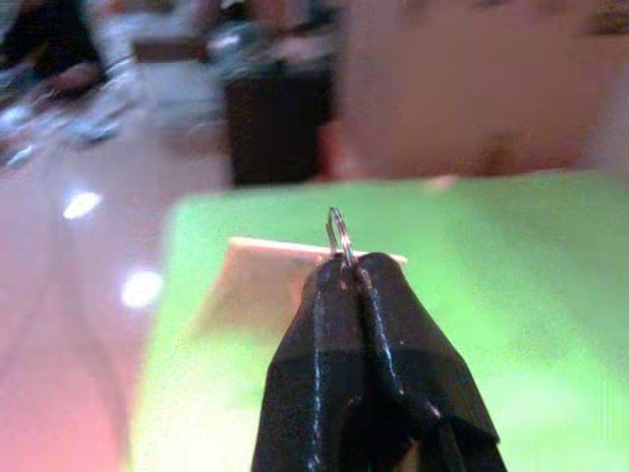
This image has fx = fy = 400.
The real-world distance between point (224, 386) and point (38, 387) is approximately 75 centimetres.
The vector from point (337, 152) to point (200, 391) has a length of 56 centimetres.
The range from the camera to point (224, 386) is 29 centimetres.
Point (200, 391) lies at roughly 28 centimetres from the camera.
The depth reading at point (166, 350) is 30 centimetres.
